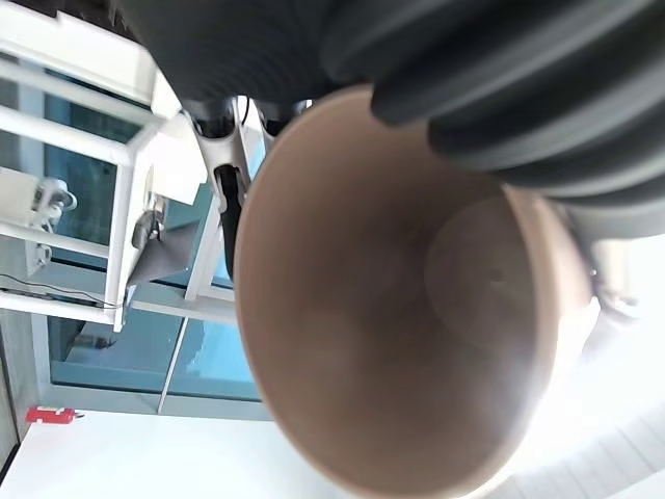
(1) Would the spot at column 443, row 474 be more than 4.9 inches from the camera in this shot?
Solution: no
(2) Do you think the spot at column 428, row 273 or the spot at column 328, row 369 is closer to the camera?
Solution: Should be the spot at column 328, row 369.
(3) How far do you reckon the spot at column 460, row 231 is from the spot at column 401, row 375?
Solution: Estimated: 2.7 inches.
